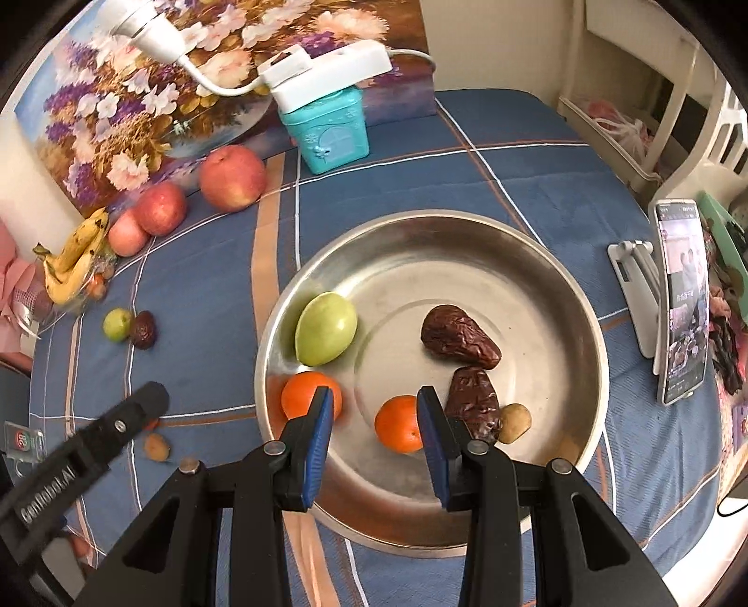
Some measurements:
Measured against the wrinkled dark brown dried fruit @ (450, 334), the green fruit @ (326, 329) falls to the left in the image.
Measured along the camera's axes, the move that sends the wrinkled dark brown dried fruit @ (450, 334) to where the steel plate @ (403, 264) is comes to 0.023 m left, 0.050 m up and 0.045 m forward.
